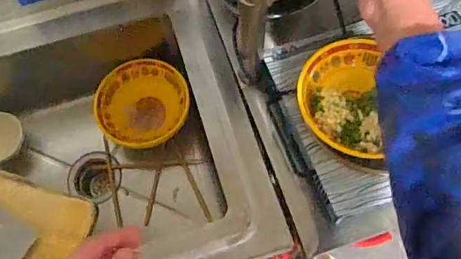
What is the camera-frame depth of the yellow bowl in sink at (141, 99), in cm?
92.2
